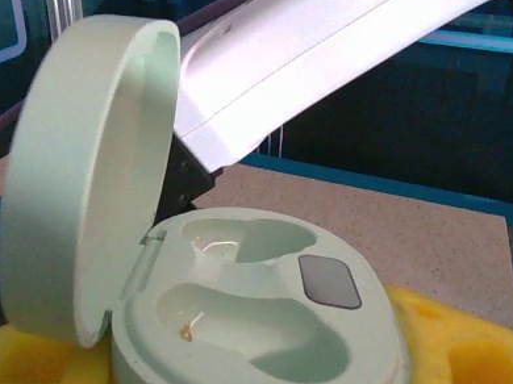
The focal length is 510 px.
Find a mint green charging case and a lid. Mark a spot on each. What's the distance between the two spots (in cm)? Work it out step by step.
Mint green charging case: pixel (258, 336), depth ~ 6.7 cm
Lid: pixel (88, 157), depth ~ 5.0 cm
Difference across the image ~ 3.0 cm
Depth difference = 6.7 - 5.0 = 1.7 cm
Distance = sqrt(difference across the image**2 + depth difference**2) = sqrt(3.0**2 + 1.7**2) = 3.4 cm
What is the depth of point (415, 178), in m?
0.725
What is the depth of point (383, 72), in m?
0.681
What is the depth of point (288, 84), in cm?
22.3
